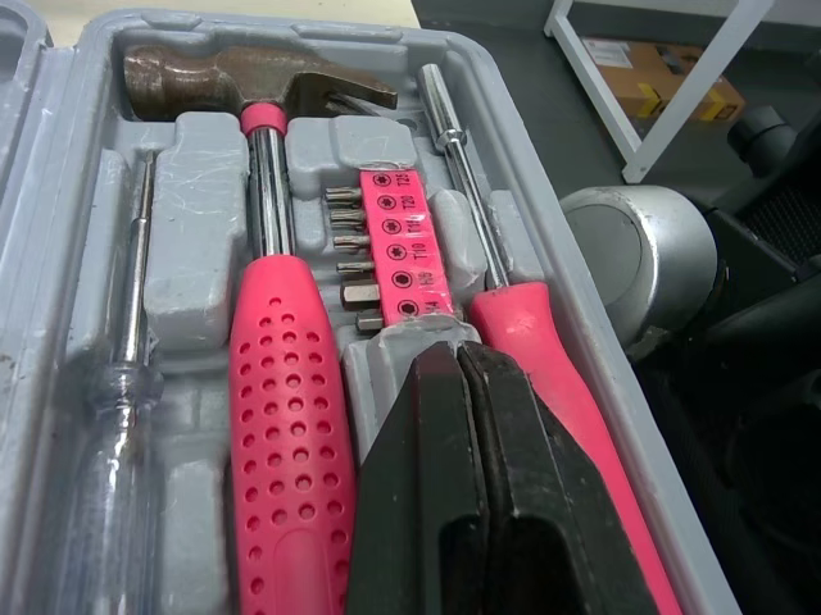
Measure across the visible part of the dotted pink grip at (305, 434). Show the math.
Physical size ≈ 2.1 cm
Edge pixels: (233, 439), (348, 432)
Apparent size = √((348 − 233)² + (439 − 432)²) = 115 px
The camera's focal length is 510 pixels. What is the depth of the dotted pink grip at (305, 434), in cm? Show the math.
Depth = focal length × physical size / apparent size = 510 × 2.1 / 115 = 9.3 cm
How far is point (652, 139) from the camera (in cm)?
121.6
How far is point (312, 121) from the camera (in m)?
0.136
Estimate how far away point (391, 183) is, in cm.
12.8
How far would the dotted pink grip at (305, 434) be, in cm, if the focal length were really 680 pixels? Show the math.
Depth = focal length × physical size / apparent size = 680 × 2.1 / 115 = 12.4 cm
